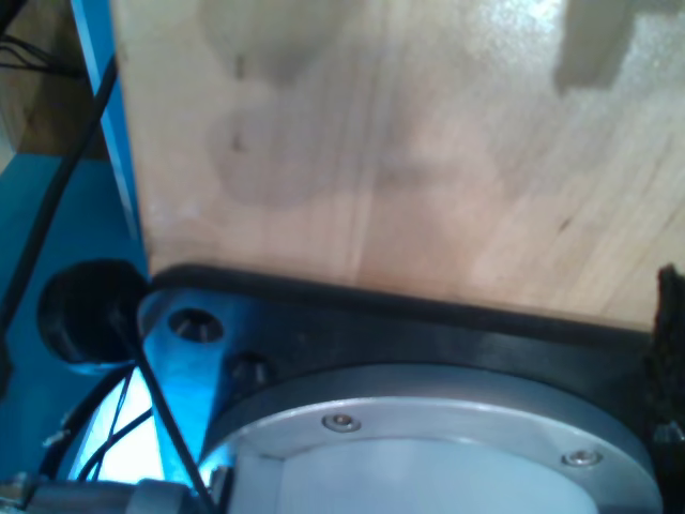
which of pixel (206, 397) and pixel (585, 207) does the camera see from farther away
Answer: Pixel (206, 397)
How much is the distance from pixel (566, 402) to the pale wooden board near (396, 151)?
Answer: 6.7 cm
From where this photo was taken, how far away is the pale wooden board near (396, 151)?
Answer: 11.0 cm
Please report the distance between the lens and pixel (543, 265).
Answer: 12.6 cm
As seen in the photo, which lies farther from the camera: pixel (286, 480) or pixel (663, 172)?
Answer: Pixel (286, 480)
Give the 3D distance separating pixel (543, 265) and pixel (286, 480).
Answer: 7.3 cm
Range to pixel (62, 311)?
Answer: 14.3 cm
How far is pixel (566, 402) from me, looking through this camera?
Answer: 13.7 cm
